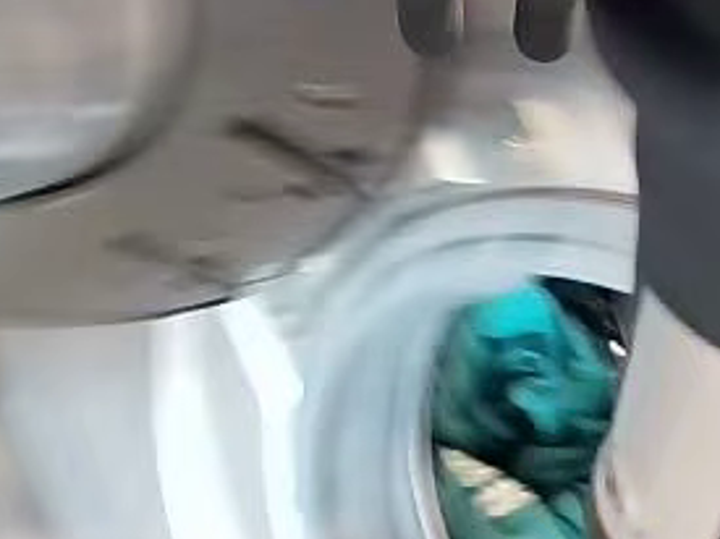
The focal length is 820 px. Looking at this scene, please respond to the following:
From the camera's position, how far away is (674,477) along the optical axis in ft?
0.384

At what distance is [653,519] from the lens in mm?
129

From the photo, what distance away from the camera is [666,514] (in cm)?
12.6

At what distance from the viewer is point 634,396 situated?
0.116 metres

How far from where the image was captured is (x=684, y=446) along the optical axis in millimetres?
111

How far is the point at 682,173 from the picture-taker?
0.078 m

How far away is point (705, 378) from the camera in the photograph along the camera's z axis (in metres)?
0.097

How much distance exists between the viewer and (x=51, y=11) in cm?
23.2
